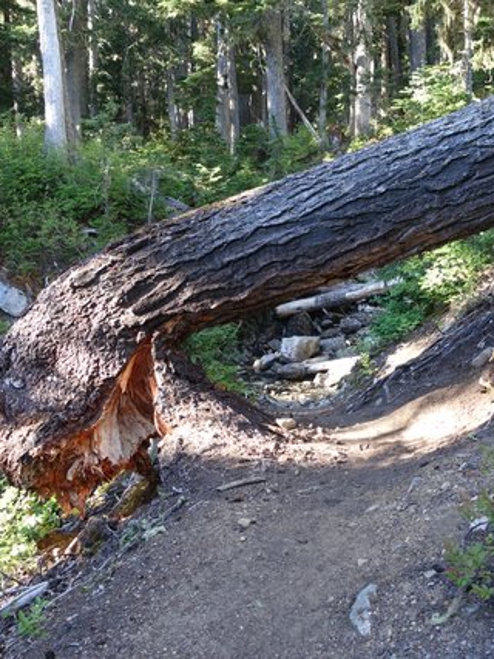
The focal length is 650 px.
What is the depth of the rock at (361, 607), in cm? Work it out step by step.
Opposite edges: (368, 584), (361, 636)
True size ≈ 24.2 cm
Apparent size = √((368 − 361)² + (636 − 584)²) = 52 px
Depth = focal length × true size ÷ apparent size = 650 × 24.2 ÷ 52 = 302.5 cm
